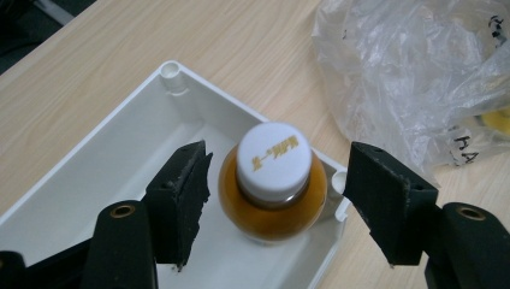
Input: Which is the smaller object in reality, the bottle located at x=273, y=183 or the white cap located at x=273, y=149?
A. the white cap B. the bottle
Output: A.
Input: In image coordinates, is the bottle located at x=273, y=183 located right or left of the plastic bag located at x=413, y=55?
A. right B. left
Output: B.
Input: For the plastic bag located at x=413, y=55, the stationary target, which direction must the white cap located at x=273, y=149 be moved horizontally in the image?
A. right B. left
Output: A.
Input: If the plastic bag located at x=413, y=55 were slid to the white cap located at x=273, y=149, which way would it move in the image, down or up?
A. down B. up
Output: A.
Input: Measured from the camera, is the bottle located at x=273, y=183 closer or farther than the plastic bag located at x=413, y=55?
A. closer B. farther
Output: A.
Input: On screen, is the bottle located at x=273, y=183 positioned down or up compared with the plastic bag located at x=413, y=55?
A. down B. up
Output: A.
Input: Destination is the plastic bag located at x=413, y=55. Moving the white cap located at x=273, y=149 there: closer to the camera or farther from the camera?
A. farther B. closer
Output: A.
